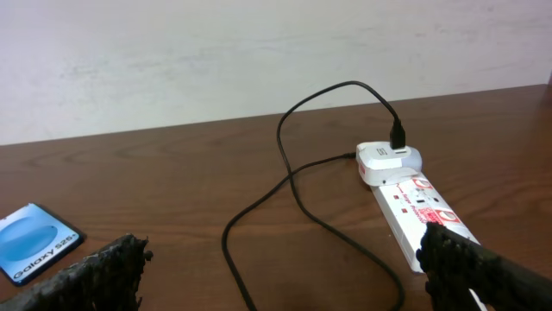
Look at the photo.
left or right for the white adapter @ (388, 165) right
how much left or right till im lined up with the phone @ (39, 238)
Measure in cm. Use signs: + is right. -29.6
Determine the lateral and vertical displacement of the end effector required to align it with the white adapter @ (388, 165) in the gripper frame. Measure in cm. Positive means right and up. [13.0, -7.3]
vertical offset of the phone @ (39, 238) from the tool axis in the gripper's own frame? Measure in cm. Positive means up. -16.9
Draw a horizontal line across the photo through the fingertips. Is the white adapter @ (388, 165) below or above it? above
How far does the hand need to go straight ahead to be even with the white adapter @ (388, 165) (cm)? 21.4
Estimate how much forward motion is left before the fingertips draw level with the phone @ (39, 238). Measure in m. 0.200
